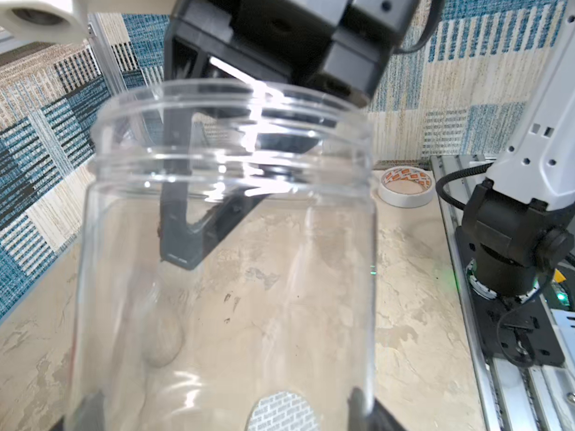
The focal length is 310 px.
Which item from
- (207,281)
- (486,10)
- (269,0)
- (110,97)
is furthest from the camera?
(110,97)

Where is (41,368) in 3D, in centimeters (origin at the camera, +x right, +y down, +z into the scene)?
(-35.4, 20.8, 40.8)

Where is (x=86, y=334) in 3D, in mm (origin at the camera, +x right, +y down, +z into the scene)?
(-42, 23, 61)

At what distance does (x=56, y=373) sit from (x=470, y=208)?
0.57m

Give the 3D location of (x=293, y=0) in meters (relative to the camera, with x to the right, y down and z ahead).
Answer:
(0.001, -0.057, 0.088)

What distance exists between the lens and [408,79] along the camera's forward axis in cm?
63.4

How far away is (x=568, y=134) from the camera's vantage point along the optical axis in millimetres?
323

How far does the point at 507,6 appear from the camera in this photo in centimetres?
55.3

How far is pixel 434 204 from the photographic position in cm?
57.7

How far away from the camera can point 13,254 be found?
1.756 ft

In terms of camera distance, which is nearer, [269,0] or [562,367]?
[269,0]

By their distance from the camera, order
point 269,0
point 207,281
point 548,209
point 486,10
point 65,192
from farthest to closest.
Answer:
point 65,192 > point 486,10 > point 548,209 > point 269,0 > point 207,281

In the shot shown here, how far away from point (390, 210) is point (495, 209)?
20.1 centimetres

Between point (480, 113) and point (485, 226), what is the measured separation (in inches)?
14.28

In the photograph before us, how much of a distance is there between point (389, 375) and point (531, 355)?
0.14 metres

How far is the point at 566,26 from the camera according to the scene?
309 mm

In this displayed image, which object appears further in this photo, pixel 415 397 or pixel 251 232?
pixel 415 397

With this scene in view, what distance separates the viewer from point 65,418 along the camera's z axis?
0.205ft

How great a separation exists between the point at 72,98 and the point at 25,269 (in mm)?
362

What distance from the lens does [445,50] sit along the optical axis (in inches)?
23.62

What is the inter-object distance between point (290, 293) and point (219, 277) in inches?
0.58

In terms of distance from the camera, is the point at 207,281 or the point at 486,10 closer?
the point at 207,281

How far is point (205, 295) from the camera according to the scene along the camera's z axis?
0.06m
